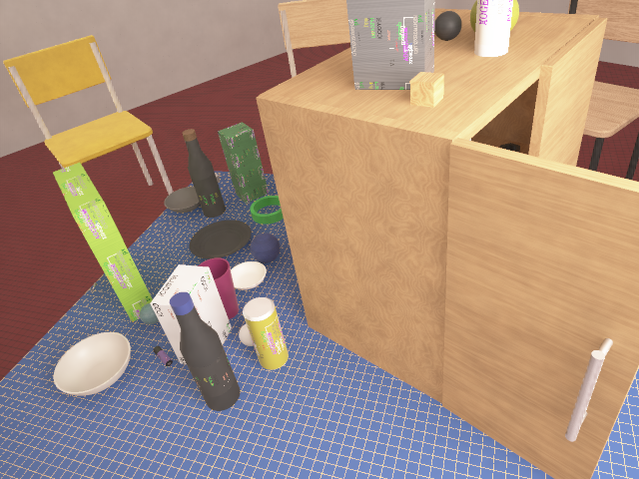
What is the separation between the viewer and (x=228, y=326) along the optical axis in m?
0.919

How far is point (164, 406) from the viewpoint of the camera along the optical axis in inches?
31.96

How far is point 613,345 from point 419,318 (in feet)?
0.822

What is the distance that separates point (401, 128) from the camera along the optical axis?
503 mm

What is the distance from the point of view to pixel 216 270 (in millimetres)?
941

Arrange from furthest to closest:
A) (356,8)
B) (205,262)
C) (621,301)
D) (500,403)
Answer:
(205,262)
(500,403)
(356,8)
(621,301)

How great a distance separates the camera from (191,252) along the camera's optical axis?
114.6cm

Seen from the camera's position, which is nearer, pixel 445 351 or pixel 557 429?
pixel 557 429

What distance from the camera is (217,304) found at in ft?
2.865

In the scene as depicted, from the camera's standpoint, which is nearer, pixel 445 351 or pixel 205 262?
pixel 445 351

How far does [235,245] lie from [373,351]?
47.9 cm

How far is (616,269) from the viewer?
1.352 ft

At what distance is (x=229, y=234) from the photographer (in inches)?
46.40

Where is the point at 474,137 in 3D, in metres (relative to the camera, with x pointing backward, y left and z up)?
(-0.915, -0.297, 0.196)

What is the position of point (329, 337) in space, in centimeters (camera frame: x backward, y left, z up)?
(-87.4, -1.9, -18.0)

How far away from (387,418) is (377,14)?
56.7 centimetres

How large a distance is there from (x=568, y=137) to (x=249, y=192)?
2.574 ft
